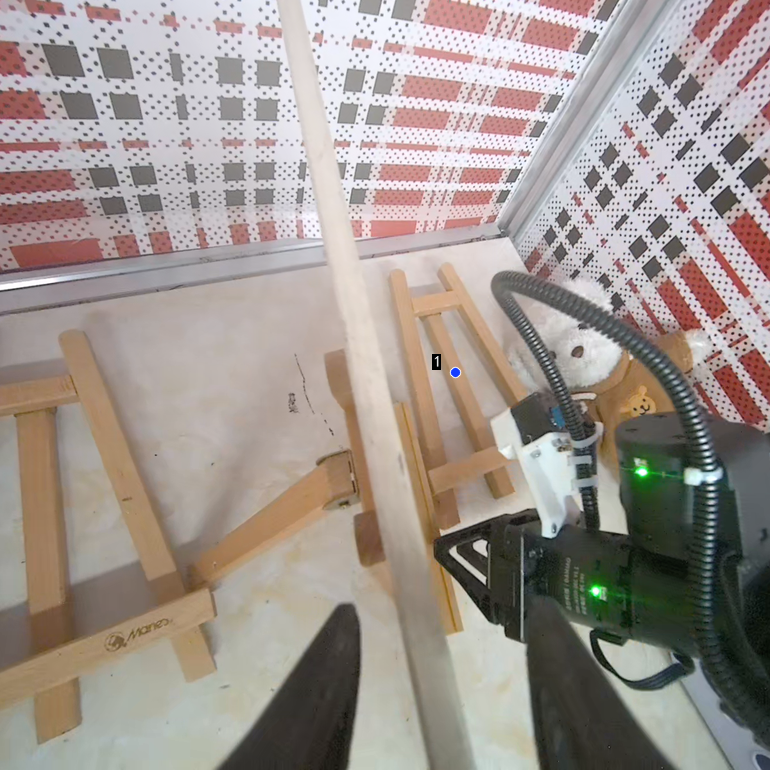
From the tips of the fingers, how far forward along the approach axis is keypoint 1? About 387 mm
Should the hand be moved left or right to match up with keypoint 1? Right
